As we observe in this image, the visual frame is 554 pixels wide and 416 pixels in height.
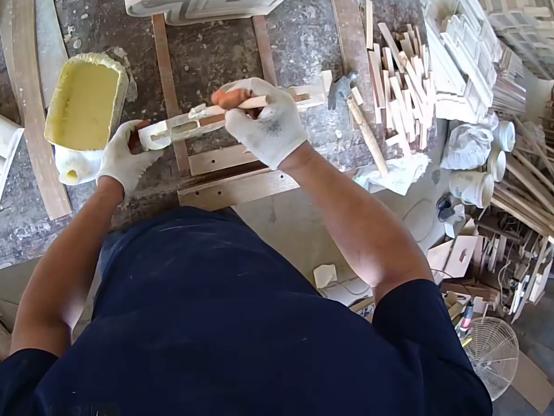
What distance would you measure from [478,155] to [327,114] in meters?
1.951

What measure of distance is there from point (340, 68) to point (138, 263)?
2.261ft

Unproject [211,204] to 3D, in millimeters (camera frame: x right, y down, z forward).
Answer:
(-144, -9, 617)

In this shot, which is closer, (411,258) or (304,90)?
(411,258)

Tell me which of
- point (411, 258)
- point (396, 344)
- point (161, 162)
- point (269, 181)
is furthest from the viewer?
point (269, 181)

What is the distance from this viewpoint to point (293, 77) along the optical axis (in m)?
0.655

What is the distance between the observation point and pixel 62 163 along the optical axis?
1.367ft

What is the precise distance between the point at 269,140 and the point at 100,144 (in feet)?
1.288

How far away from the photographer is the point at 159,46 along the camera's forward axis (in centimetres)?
49.2

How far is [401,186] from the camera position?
52.46 inches

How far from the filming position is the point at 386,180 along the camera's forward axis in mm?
1373

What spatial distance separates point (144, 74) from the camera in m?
0.507

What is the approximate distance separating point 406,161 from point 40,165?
57.48 inches

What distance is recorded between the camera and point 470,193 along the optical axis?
1.985 metres

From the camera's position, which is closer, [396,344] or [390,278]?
[396,344]

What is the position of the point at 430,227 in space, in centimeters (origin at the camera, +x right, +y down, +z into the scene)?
(138.6, 16.4, 229.1)

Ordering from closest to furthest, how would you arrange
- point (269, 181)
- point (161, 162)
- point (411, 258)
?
point (411, 258) → point (161, 162) → point (269, 181)

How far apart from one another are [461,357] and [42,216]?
776 mm

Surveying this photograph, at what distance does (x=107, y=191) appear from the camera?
370 mm

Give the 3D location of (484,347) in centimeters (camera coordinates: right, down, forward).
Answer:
(146.2, 94.3, 139.3)

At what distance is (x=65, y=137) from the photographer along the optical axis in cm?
44.1

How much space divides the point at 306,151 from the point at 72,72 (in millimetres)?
454
